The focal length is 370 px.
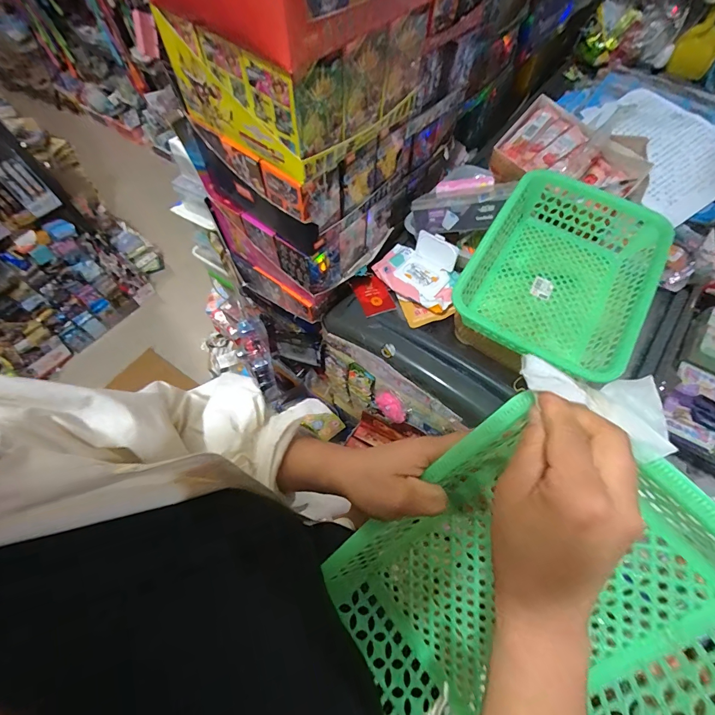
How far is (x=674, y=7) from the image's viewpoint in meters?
0.93

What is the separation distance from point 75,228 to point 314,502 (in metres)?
1.62

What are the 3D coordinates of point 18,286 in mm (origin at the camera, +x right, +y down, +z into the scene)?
(-1302, -271, 1419)

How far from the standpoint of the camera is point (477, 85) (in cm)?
75.2

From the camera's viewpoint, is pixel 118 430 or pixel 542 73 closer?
pixel 118 430

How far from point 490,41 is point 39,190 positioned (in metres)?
1.52

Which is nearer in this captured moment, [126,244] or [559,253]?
[559,253]

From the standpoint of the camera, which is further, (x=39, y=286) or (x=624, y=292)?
(x=39, y=286)

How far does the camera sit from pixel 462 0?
53.5cm

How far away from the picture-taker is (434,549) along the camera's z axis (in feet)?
1.17

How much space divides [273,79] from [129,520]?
388mm

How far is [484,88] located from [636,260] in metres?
0.50

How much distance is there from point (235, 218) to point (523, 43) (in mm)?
730

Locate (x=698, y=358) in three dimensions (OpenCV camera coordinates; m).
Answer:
(0.791, 0.002, 0.857)

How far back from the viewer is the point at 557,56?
1.03 meters

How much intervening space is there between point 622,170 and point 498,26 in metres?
0.35

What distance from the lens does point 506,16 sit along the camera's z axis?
68.1 centimetres

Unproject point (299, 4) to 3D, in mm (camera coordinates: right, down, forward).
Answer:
(-49, -296, 310)

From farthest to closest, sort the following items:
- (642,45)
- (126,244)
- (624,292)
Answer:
(126,244) → (642,45) → (624,292)

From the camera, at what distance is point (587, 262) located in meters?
0.59

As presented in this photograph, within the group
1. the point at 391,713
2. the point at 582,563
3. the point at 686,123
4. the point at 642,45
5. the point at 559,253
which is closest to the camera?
the point at 582,563

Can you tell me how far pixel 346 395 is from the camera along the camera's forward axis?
926 mm

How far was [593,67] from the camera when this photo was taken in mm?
1070
